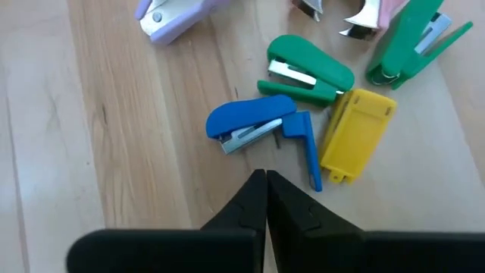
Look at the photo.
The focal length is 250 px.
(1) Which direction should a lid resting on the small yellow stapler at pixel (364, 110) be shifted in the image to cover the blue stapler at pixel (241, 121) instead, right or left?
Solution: left
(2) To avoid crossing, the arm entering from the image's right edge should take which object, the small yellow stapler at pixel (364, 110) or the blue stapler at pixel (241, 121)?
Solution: the small yellow stapler
